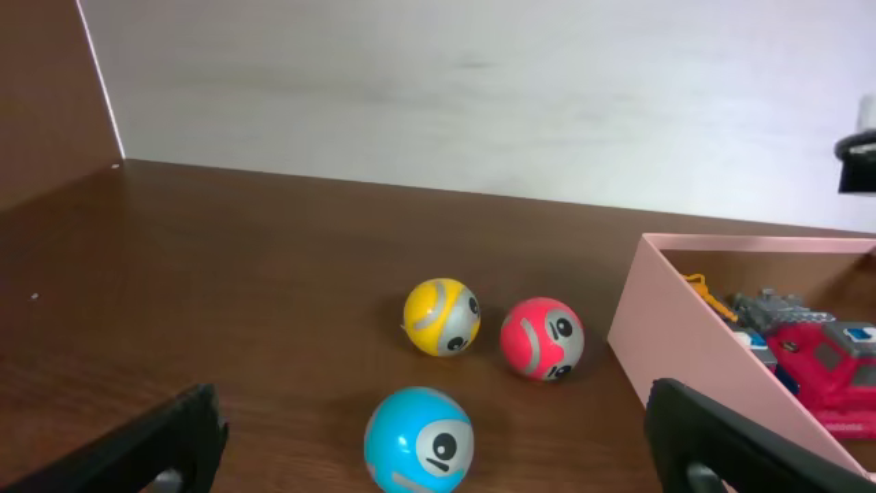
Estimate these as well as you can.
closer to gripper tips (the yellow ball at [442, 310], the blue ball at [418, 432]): blue ball
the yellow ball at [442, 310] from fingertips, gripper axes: right by 0.002 m, then down by 0.108 m, then forward by 0.196 m
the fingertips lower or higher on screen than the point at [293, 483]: higher
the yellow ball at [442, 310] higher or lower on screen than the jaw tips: higher
